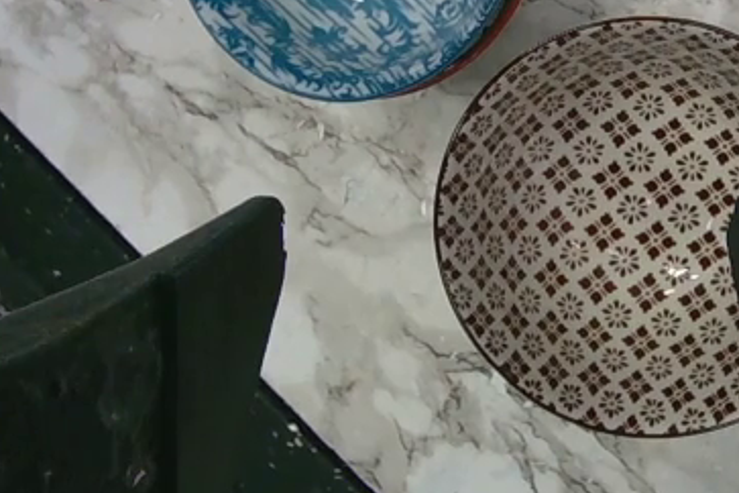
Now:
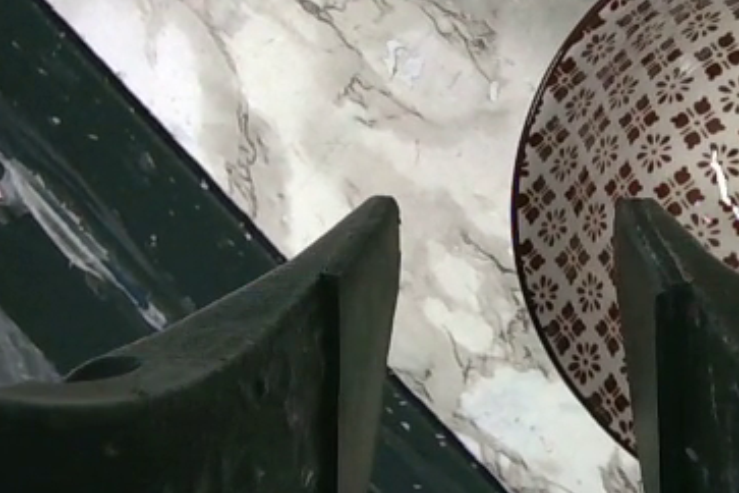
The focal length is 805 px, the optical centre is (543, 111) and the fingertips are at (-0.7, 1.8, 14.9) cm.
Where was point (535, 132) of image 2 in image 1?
[445, 185]
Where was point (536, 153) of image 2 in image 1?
[447, 199]
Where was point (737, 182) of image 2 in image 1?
[596, 213]
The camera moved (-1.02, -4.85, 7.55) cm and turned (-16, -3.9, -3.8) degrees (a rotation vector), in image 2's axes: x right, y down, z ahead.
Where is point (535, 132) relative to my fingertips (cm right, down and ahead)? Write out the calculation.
Match in image 1: (445, 185)
Lens distortion: small
With the camera's turn undone = (445, 185) rotated by (16, 3.9, 3.8) degrees = (502, -46)
Parallax in y = -46 - 132 = -178 px
Pixels from centre = -46 - 111 = -157 px
Depth = (focal length * move down - pixels from centre * move ahead) / parallax = (805 * (-4.85) - (-157) * 7.55) / (-178) = (-3904.25 - (-1185.35)) / (-178) = -2718.9 / (-178) = 15.3 cm
Right of the camera = (x - centre x) * depth / focal length = (535 - 543) * 15.3 / 805 = -0.2 cm
Down from the camera = (y - centre y) * depth / focal length = (132 - 111) * 15.3 / 805 = 0.4 cm
Offset = (right, down, depth) - fingertips = (-0.2, 0.4, 15.3) - (-0.7, 1.8, 14.9) = (0.5, -1.4, 0.4) cm
Between the fingers? maybe
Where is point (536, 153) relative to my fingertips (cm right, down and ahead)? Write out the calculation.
Match in image 1: (447, 199)
Lens distortion: small
With the camera's turn undone = (447, 199) rotated by (16, 3.9, 3.8) degrees = (504, -32)
Parallax in y = -32 - 153 = -185 px
Pixels from centre = -32 - 111 = -143 px
Depth = (focal length * move down - pixels from centre * move ahead) / parallax = (805 * (-4.85) - (-143) * 7.55) / (-185) = (-3904.25 - (-1079.65)) / (-185) = -2824.6 / (-185) = 15.3 cm
Right of the camera = (x - centre x) * depth / focal length = (536 - 543) * 15.3 / 805 = -0.1 cm
Down from the camera = (y - centre y) * depth / focal length = (153 - 111) * 15.3 / 805 = 0.8 cm
Offset = (right, down, depth) - fingertips = (-0.1, 0.8, 15.3) - (-0.7, 1.8, 14.9) = (0.6, -1.0, 0.4) cm
Between the fingers? maybe
